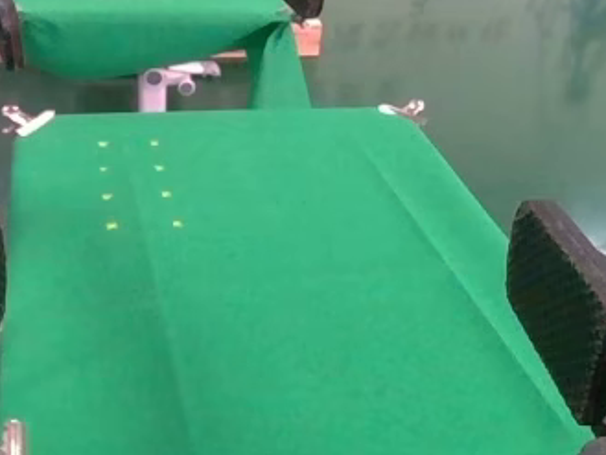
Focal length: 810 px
the point at (65,452) distance to camera	659 mm.
depth reading for the point at (336,420)	714 mm.
distance from camera to the point at (242,339)	784 mm.
distance from the point at (159,229) to the point at (336,420)	324 mm.
z offset the point at (100,37) from the point at (159,229)	574 mm.
direct distance the point at (65,452)–the point at (100,37)	1015 mm.
